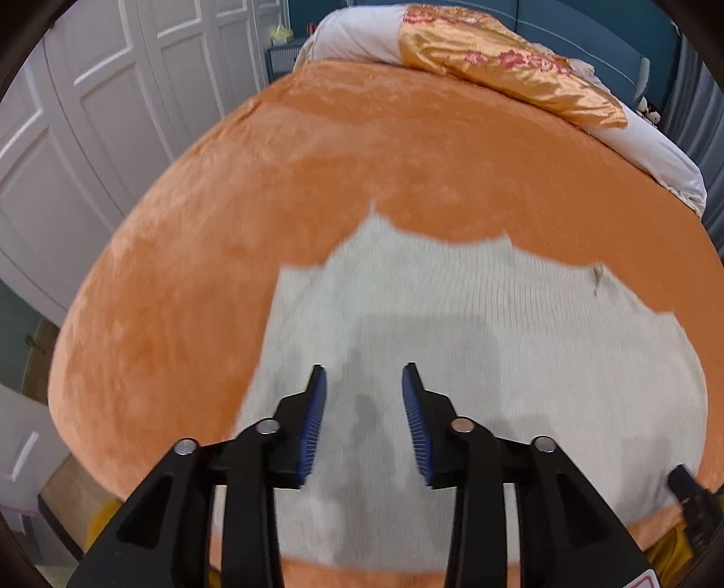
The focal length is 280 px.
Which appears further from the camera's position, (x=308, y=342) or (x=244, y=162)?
(x=244, y=162)

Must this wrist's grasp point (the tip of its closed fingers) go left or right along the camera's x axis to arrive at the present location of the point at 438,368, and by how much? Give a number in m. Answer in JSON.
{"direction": "right", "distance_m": 0.056}

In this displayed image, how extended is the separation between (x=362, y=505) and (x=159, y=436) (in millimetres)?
167

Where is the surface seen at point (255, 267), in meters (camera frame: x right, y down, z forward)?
(-0.100, -0.035, 0.248)

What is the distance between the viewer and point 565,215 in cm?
30.6

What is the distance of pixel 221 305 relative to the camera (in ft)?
0.745

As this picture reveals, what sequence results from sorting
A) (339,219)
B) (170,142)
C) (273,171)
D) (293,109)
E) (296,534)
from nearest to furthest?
(296,534) → (339,219) → (273,171) → (293,109) → (170,142)

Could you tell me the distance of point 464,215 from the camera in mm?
290

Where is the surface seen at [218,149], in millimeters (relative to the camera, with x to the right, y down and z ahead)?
(-233, -253, 359)

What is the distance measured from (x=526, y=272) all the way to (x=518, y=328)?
0.067 m

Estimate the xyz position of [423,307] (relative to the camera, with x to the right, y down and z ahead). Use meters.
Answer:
(0.049, 0.002, 0.223)

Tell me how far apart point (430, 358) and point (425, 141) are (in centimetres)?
34.0

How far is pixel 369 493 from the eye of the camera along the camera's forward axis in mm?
154

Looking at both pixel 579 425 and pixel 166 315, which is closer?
pixel 579 425

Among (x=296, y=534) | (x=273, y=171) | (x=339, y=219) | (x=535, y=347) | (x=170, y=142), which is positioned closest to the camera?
(x=296, y=534)

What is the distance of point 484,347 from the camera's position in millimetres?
207

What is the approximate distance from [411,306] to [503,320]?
82 mm

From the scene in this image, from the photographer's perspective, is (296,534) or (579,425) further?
(579,425)

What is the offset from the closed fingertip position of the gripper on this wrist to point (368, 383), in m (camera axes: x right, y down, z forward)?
(0.004, 0.020, 0.061)

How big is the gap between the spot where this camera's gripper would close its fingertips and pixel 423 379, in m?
0.079

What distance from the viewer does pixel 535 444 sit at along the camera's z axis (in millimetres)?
65

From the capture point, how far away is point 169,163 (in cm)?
85.3

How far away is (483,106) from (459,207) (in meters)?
0.443

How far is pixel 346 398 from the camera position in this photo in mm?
185

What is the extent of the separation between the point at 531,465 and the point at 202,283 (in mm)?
276

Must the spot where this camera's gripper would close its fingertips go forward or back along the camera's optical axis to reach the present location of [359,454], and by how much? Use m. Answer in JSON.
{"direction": "forward", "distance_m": 0.036}

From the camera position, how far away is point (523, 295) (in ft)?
0.762
